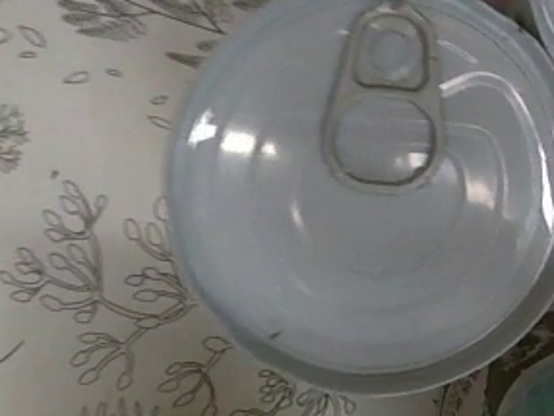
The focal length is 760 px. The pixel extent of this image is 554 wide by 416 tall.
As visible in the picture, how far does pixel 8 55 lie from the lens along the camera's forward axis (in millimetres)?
190

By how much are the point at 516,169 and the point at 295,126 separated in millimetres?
39

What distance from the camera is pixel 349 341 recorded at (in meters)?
0.135

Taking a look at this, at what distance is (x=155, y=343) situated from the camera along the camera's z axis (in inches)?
7.86

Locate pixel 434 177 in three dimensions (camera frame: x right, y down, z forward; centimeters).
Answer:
(2.8, -0.5, 13.0)

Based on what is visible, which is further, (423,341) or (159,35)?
(159,35)

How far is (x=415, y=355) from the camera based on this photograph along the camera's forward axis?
13.6cm

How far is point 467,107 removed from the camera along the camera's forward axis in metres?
0.129

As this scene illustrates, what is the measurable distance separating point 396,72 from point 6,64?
10.6 centimetres

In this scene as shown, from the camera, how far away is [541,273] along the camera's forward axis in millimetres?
133

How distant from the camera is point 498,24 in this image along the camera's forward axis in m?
0.126

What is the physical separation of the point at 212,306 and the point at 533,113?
0.215ft

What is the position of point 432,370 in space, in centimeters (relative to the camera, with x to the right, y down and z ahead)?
(2.9, 3.0, 13.6)

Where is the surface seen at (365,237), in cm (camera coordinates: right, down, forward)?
(1.6, 0.5, 13.2)

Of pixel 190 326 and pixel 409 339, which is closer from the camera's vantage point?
pixel 409 339

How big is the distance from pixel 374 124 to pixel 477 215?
24 mm

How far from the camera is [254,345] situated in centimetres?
13.5

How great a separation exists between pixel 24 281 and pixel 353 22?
116 millimetres

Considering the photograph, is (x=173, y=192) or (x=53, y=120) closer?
(x=173, y=192)

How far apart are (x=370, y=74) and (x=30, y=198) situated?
104 millimetres

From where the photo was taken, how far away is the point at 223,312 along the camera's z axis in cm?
13.4
